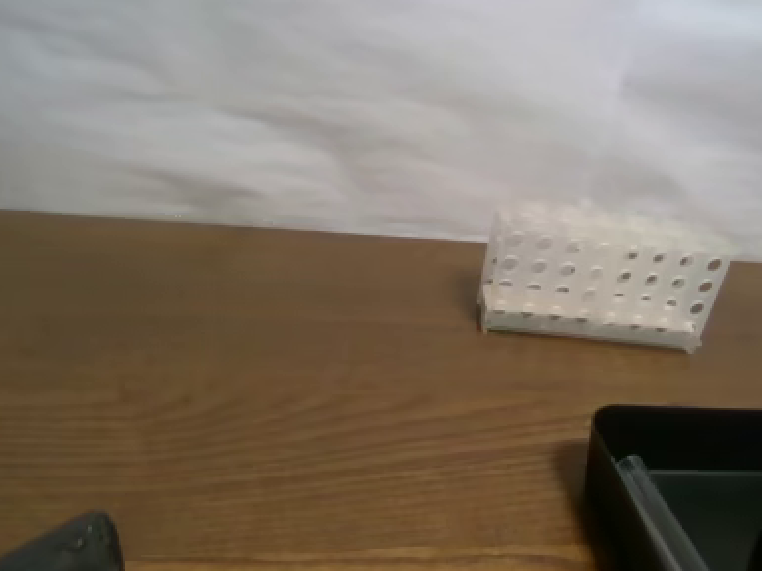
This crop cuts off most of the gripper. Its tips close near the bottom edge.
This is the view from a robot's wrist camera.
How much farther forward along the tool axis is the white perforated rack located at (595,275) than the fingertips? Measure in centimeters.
38.7 cm
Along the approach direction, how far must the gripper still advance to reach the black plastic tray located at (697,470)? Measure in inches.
9.7 in
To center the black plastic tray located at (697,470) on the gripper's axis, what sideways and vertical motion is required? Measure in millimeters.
right by 146 mm; down by 183 mm
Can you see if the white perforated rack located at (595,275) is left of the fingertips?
no
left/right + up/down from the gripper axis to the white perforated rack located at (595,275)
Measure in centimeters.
right by 10.1 cm; down by 11.7 cm
